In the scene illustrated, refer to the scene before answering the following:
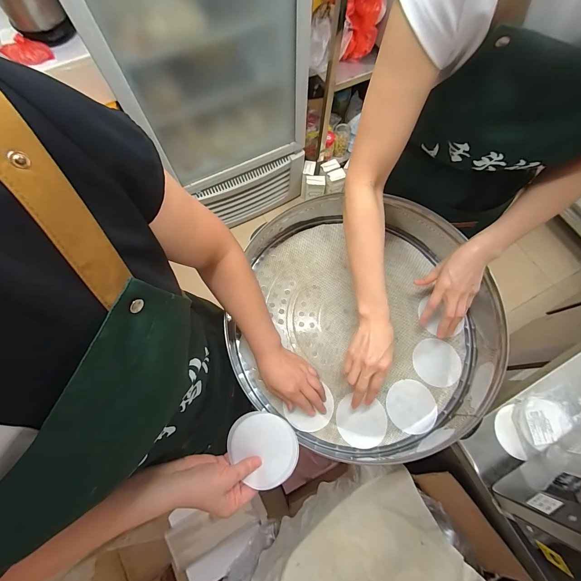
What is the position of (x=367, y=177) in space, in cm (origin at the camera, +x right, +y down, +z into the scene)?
(11.7, -17.1, 42.5)

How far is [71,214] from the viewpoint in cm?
18.7

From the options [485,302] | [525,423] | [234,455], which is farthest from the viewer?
[485,302]

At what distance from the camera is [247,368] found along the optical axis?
56.0 cm

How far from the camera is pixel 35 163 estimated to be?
0.17m

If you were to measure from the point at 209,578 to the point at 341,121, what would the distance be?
2.03 m

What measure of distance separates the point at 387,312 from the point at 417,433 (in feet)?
0.82

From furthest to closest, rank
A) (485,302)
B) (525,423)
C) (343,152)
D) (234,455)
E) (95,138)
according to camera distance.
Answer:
(343,152) > (485,302) > (525,423) > (234,455) > (95,138)

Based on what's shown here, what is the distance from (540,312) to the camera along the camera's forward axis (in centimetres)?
143.3

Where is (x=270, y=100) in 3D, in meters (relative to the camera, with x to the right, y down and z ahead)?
(-0.085, -0.823, 1.216)

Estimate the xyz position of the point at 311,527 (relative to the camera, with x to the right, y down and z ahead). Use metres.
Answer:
(0.051, 0.590, 0.701)

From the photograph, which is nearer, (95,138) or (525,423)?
(95,138)

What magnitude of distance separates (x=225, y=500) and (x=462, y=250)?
0.53m

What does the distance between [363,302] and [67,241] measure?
15.94 inches

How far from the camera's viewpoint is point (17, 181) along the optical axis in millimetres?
164

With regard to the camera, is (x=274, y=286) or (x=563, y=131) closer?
(x=563, y=131)

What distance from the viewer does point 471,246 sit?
48.1cm

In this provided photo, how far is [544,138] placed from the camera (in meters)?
0.38

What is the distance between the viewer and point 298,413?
0.54 metres

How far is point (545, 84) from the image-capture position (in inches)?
12.77

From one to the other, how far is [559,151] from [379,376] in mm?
415

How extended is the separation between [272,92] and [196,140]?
382 mm
